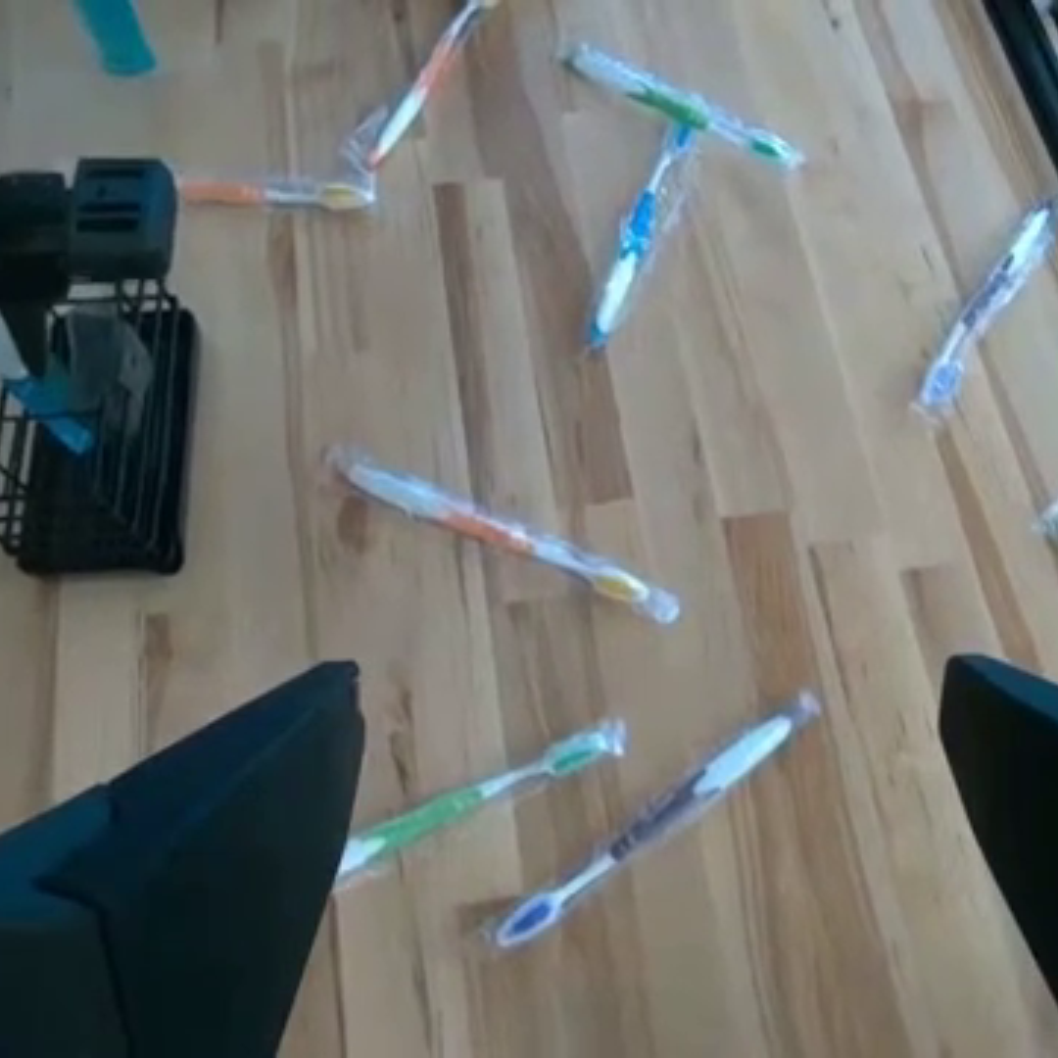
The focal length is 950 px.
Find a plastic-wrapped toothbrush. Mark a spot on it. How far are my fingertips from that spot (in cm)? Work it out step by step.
Where the fingertips would meet: at (673, 689), depth ≈ 10.9 cm
Plastic-wrapped toothbrush: at (721, 774), depth ≈ 46.7 cm
Ahead = object depth − fingertip depth = 46.7 − 10.9 = 35.8 cm
Right of the fingertips ≈ 5.8 cm
Down from the fingertips ≈ 10.3 cm
Straight-line distance = √(ahead² + right² + down²) = √(35.8² + 5.8² + 10.3²) = 37.7 cm
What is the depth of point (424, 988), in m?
0.435
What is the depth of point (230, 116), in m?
0.615
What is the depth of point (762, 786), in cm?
47.4
